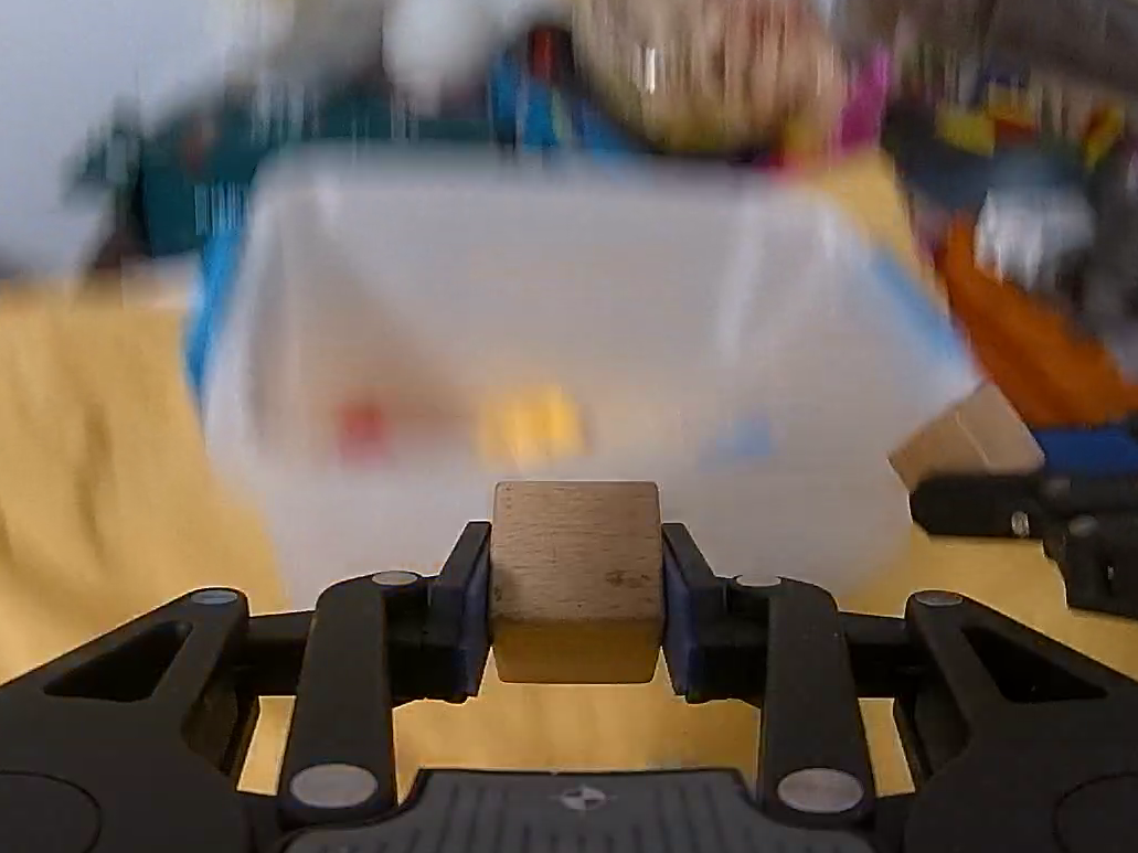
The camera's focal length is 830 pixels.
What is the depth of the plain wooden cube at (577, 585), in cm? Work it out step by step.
Actual size ≈ 3.4 cm
Endpoints: (577, 481), (577, 684)
Size in pixels = 684 − 481 = 203 px
Depth = focal length × actual size / size in pixels = 830 × 3.4 / 203 = 13.9 cm
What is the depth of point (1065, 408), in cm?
44.6
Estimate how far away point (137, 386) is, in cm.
36.8
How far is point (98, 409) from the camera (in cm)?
34.7
